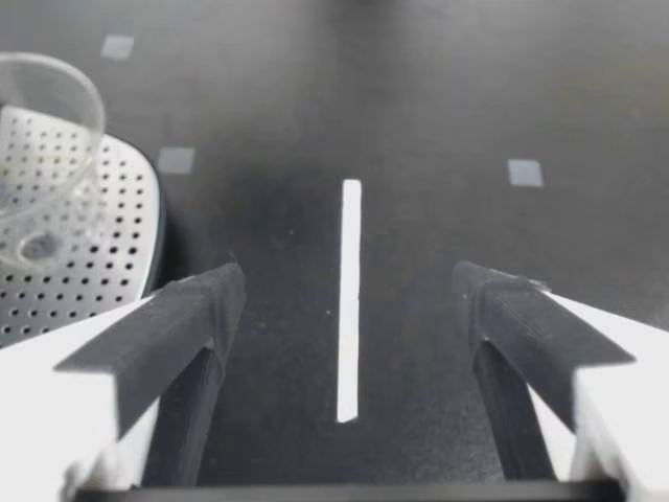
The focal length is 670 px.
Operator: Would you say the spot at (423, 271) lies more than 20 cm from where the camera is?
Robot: yes
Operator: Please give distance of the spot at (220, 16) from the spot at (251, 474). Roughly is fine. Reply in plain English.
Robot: Straight-line distance, the spot at (220, 16) to the spot at (251, 474): 31 cm.
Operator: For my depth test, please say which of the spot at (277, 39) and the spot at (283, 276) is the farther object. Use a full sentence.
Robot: Depth comparison of the spot at (277, 39) and the spot at (283, 276): the farther is the spot at (277, 39).
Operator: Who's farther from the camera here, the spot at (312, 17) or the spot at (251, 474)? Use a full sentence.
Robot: Of the spot at (312, 17) and the spot at (251, 474), the camera is farther from the spot at (312, 17).
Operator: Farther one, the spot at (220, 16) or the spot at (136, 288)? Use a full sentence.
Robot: Between the spot at (220, 16) and the spot at (136, 288), the object deeper in the scene is the spot at (220, 16).
